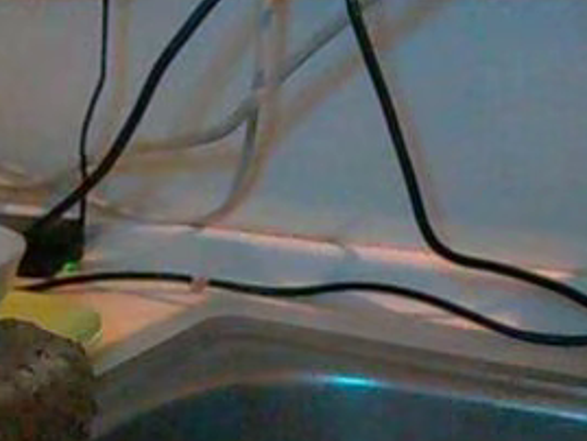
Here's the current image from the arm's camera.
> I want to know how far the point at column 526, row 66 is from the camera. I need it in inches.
Roughly 18.6in.
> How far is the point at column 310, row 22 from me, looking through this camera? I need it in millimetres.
Roughly 523mm.
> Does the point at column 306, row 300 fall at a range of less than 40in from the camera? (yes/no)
Yes.
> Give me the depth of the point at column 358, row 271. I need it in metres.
Roughly 0.547m.
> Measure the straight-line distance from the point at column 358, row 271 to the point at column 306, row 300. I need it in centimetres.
Roughly 3.9cm.
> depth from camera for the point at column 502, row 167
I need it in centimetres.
Roughly 49.2cm.
